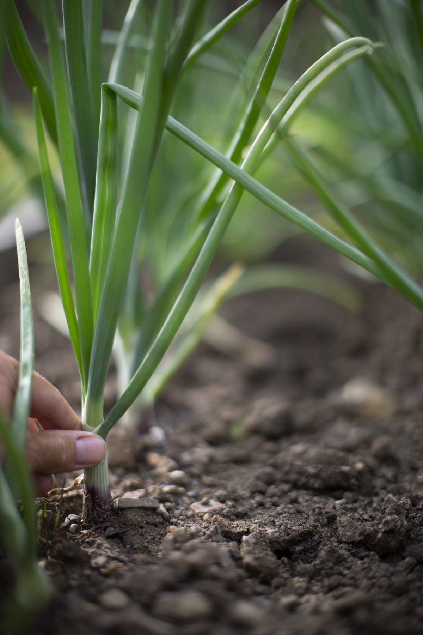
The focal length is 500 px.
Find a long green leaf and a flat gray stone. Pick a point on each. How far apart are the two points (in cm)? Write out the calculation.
Long green leaf: pixel (216, 238), depth ≈ 26.7 cm
Flat gray stone: pixel (137, 503), depth ≈ 28.6 cm
Offset in the image plane ≈ 15.5 cm
Depth offset = 28.6 - 26.7 = 1.9 cm
Distance = √(offset in the image plane² + depth offset²) = √(15.5² + 1.9²) = 15.6 cm
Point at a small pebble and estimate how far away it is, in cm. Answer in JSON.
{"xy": [183, 606], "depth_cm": 20.9}
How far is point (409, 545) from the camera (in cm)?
26.7
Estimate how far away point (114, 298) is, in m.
0.253
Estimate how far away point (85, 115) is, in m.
0.279
